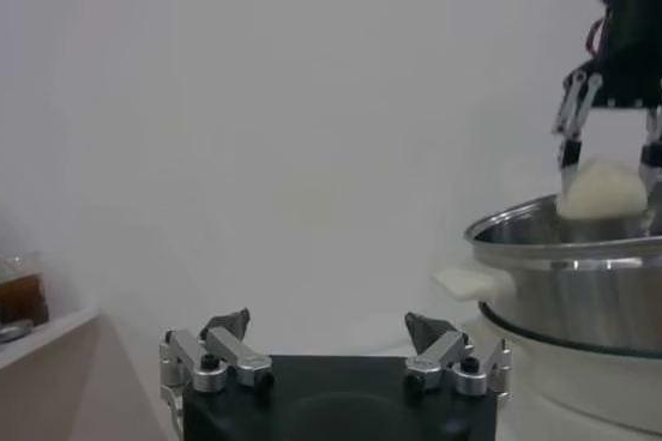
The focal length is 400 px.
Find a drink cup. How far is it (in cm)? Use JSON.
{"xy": [18, 294], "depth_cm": 64.6}
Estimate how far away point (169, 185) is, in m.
0.68
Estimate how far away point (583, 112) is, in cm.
34.7
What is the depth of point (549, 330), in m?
0.29
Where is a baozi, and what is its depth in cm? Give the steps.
Position in the image: (602, 191)
Endpoints: (602, 157), (602, 218)
Size in the image = 218 - 157 = 61 px
Real size ≈ 5.5 cm
Depth = focal length * real size / size in the image = 400 * 5.5 / 61 = 36.1 cm
